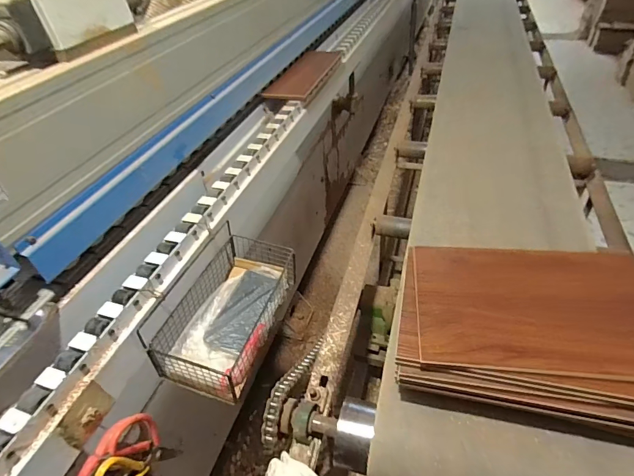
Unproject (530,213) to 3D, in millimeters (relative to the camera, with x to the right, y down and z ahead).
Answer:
(515, -58, 909)

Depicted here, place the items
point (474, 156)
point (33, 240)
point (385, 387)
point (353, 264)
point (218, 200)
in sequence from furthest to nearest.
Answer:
point (474, 156) > point (353, 264) > point (218, 200) > point (385, 387) > point (33, 240)

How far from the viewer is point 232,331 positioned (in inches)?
24.63

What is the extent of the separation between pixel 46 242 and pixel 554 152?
1223 mm

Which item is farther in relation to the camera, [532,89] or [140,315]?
[532,89]

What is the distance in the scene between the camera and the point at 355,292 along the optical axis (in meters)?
0.877

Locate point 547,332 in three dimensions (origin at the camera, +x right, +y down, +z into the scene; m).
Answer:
(0.332, 0.136, 0.542)

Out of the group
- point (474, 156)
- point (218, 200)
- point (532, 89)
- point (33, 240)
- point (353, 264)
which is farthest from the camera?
point (532, 89)

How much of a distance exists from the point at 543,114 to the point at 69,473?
1586 mm

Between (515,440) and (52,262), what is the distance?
27.63 inches

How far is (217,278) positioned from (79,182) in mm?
276

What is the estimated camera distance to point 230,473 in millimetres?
1180

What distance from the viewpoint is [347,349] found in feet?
4.750

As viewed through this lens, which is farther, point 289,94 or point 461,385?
point 289,94

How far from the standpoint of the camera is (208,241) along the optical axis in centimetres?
65.0

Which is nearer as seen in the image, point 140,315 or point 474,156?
point 140,315

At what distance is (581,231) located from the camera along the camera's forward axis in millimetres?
849

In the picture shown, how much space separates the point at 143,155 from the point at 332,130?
1.140 m

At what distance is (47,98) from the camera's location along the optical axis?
48.2 centimetres

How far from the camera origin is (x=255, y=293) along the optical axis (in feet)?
2.243

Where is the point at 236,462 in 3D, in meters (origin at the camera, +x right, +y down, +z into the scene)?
(-0.256, 0.716, 1.202)

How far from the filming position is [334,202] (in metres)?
1.920

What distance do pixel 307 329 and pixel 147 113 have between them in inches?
43.57
